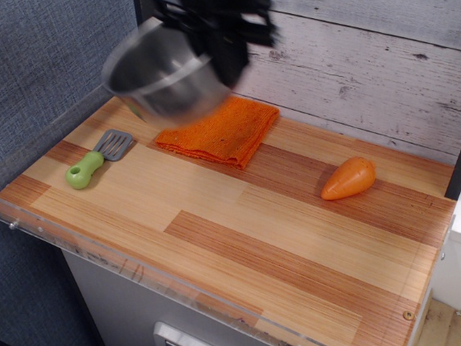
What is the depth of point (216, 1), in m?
0.326
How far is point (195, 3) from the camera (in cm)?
32.9
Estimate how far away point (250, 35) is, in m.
0.333
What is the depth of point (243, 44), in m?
0.369
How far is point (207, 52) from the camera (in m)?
0.366
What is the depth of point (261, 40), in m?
0.332
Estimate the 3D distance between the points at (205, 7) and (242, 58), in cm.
5.8
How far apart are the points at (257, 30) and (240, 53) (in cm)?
4.3
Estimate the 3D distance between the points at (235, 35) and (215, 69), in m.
0.042
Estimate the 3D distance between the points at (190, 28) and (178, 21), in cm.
2.2
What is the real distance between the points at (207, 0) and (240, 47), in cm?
5.4
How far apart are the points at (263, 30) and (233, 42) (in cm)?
2.8
